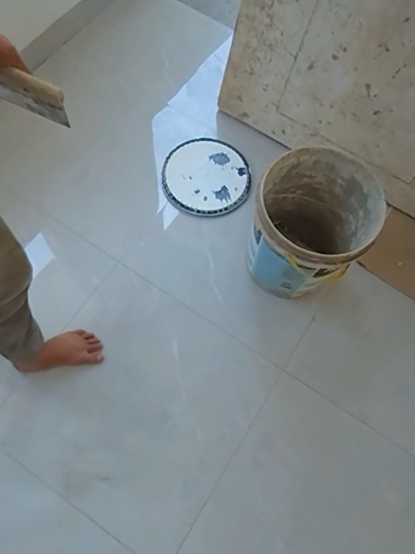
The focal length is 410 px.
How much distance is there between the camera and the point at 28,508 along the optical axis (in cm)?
106.3

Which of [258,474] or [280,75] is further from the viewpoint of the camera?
[280,75]

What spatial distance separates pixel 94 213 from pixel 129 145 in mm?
324

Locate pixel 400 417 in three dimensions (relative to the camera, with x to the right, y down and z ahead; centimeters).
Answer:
(55.2, 40.3, 118.4)

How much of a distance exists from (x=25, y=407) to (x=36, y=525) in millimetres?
296

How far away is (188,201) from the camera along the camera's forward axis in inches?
54.04

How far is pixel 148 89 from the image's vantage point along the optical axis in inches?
63.38

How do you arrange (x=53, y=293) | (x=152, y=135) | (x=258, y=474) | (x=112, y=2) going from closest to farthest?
(x=258, y=474) < (x=53, y=293) < (x=152, y=135) < (x=112, y=2)

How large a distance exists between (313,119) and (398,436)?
100.5cm

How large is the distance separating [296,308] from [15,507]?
938mm

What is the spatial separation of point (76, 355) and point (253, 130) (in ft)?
3.239

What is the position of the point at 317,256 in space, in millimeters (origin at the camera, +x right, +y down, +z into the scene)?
(252, -47, 949)

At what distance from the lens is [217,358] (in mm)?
1223

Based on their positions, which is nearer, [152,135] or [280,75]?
[280,75]

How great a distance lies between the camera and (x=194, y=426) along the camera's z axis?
3.812 feet

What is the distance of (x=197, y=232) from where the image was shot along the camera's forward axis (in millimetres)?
1358

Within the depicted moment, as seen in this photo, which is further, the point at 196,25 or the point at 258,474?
the point at 196,25

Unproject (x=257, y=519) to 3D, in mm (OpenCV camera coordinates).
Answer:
(131, 638, 1087)

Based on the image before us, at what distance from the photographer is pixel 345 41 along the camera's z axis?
115.4 centimetres

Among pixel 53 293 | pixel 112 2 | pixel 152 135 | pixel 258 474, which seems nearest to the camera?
pixel 258 474

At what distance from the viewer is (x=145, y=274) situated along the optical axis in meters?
1.292

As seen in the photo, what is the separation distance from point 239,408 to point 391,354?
1.626ft

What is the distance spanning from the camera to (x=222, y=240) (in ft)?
4.418
